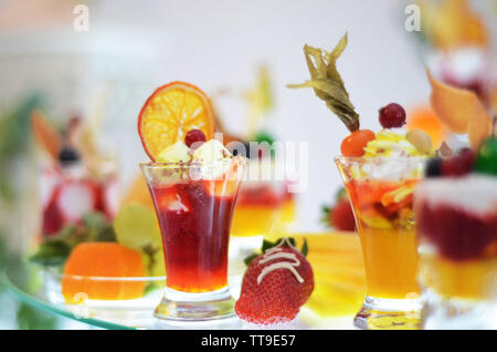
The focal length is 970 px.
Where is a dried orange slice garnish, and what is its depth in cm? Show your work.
Location: (173, 116)
Edge pixels: (140, 136), (207, 96)
Span in pixels = sqrt((207 - 140)^2 + (136 - 96)^2) = 78 px
Physical span ≈ 3.9 cm
Distance = focal length * physical span / span in pixels = 970 * 3.9 / 78 = 48.5 cm
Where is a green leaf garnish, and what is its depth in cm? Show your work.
Location: (329, 82)
Edge pixels: (306, 44), (350, 131)
Span in pixels = sqrt((350 - 306)^2 + (131 - 44)^2) = 97 px
Physical span ≈ 4.6 cm
Distance = focal length * physical span / span in pixels = 970 * 4.6 / 97 = 46.0 cm
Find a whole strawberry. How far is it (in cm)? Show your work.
Location: (275, 285)
Edge pixels: (251, 321), (305, 245)
Span in pixels = sqrt((305 - 251)^2 + (321 - 245)^2) = 93 px
Physical span ≈ 4.6 cm
Distance = focal length * physical span / span in pixels = 970 * 4.6 / 93 = 48.0 cm
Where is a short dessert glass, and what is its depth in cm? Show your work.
Location: (386, 236)
Edge pixels: (379, 158), (392, 327)
Span in pixels = sqrt((392 - 379)^2 + (327 - 158)^2) = 169 px
Physical span ≈ 8.1 cm
Distance = focal length * physical span / span in pixels = 970 * 8.1 / 169 = 46.5 cm
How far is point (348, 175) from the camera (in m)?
0.469
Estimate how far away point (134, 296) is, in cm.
54.5
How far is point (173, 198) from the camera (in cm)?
48.7
